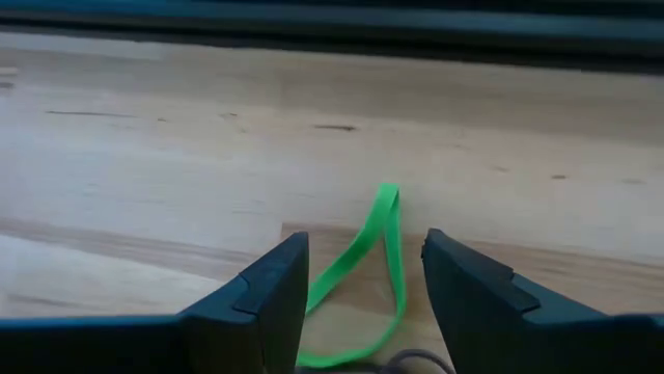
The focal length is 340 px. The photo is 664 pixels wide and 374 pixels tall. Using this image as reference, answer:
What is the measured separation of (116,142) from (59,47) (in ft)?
0.198

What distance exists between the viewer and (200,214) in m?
0.136

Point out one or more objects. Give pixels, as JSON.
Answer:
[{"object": "green rubber band", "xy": [362, 275]}]

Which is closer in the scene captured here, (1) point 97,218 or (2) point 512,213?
(2) point 512,213

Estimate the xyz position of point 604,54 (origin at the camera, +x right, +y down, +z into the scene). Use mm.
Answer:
(90, -45, 114)

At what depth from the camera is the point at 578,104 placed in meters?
0.118

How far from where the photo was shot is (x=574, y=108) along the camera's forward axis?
0.389ft

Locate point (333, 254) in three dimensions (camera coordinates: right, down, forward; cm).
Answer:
(-0.2, 2.5, 12.5)

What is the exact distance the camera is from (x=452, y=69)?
127 millimetres

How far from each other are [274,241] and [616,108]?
131mm

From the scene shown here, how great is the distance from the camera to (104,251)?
0.461 ft

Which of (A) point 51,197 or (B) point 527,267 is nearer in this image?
(B) point 527,267

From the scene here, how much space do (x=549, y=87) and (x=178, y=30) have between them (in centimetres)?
14.9

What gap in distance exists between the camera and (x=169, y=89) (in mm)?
146

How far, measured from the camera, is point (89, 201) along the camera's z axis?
5.72 inches

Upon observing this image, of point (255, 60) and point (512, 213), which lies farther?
point (255, 60)

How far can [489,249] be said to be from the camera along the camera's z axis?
11.7 cm

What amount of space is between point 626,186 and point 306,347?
0.405 feet
